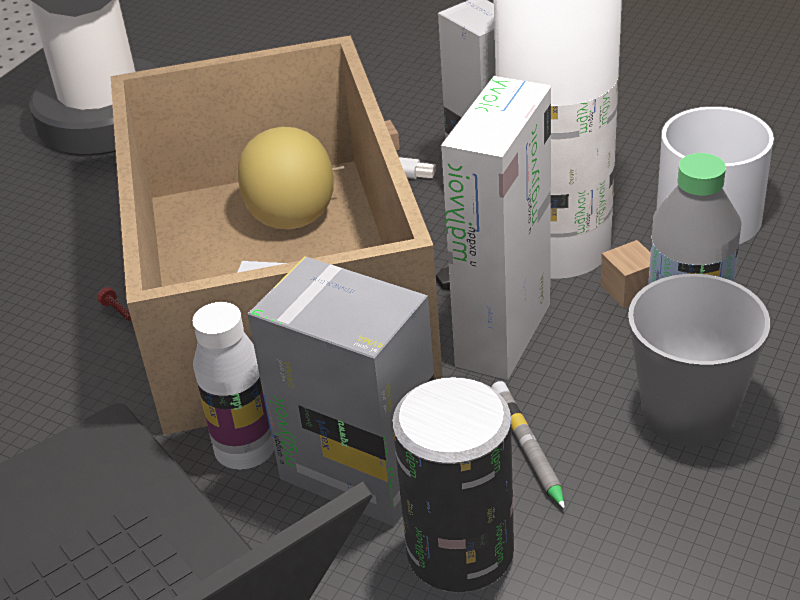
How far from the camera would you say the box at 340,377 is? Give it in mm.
729 mm.
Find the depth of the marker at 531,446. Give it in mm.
825 mm.
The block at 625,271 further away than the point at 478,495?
Yes.
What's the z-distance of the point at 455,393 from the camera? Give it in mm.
709 mm.
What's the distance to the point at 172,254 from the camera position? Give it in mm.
1027 mm.
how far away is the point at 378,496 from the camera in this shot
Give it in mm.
783 mm.
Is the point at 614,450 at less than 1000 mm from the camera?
Yes.
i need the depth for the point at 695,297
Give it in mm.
836 mm.
